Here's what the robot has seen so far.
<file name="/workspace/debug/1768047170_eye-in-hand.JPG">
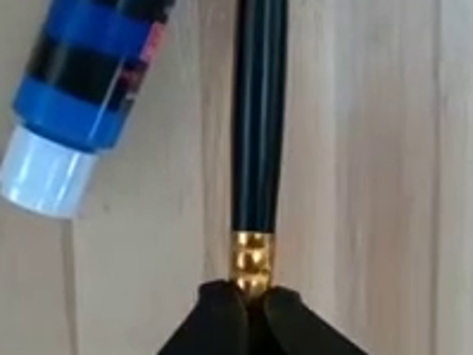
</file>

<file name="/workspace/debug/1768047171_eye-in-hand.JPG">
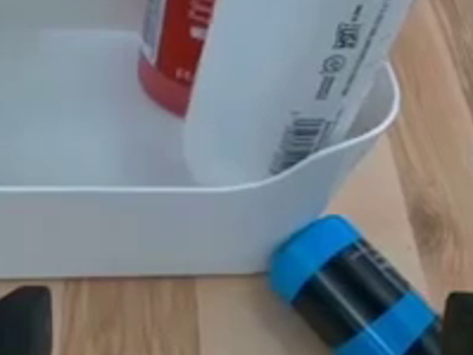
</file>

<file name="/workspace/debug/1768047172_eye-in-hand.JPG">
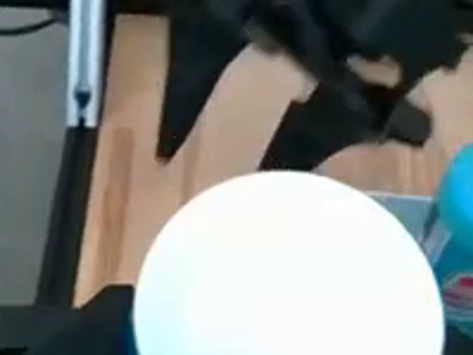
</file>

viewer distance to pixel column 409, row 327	7.3 centimetres.
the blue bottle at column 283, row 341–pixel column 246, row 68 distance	47.6 centimetres.
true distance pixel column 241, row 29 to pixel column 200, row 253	29.1 centimetres.
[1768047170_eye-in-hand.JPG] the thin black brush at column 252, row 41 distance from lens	10.8 centimetres.
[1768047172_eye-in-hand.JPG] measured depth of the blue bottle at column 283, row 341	7.1 centimetres.
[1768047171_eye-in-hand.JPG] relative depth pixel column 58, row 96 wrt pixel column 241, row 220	6.7 centimetres.
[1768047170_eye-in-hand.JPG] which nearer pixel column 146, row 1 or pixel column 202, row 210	Pixel column 146, row 1.
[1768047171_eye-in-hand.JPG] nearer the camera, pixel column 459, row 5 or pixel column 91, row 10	Pixel column 91, row 10.
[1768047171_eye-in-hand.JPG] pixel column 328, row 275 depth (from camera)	25.0 centimetres.
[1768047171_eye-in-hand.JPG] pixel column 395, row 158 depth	33.2 centimetres.
